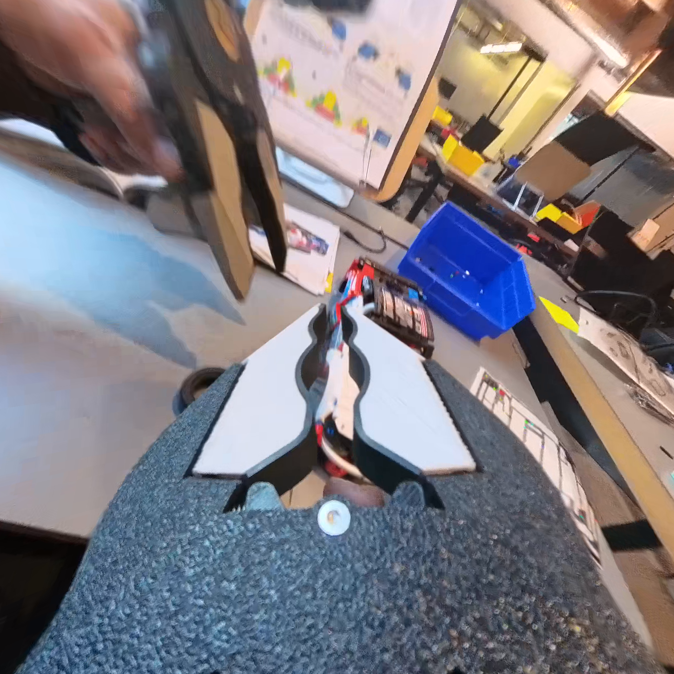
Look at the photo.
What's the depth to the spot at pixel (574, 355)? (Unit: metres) Looks like 0.440 metres.
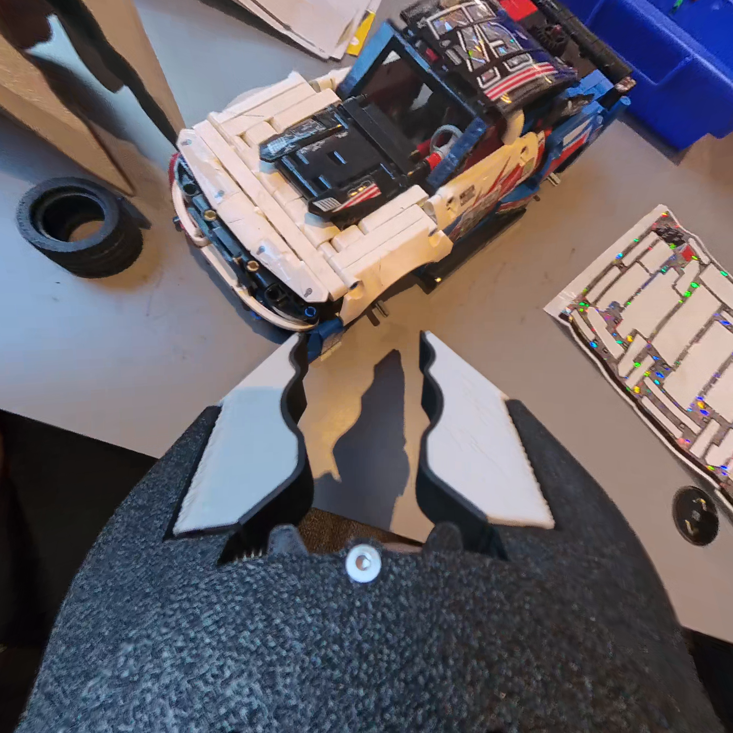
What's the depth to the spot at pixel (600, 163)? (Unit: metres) Looks like 0.251 metres.
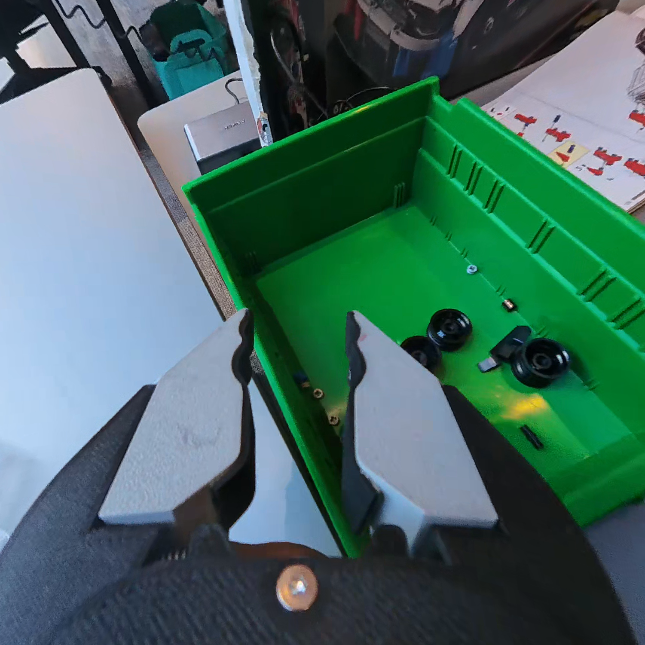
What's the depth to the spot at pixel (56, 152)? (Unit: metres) Looks like 0.362 metres.
